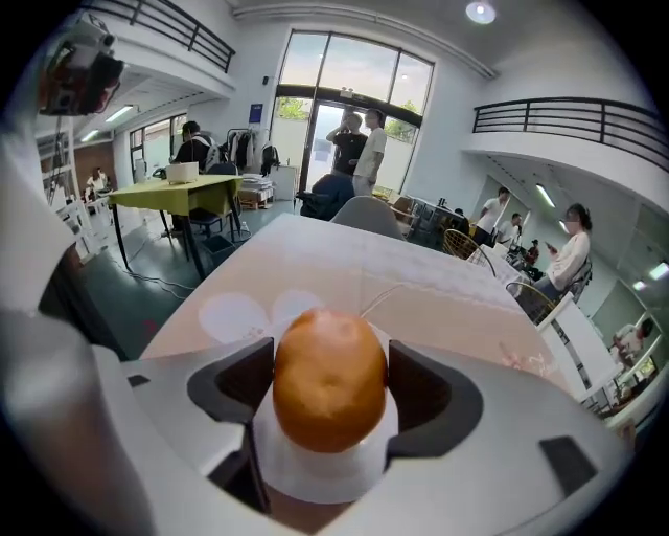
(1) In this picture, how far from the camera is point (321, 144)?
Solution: 323 centimetres.
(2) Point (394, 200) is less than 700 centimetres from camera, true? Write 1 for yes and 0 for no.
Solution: 1
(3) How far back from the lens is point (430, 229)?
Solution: 282 centimetres.
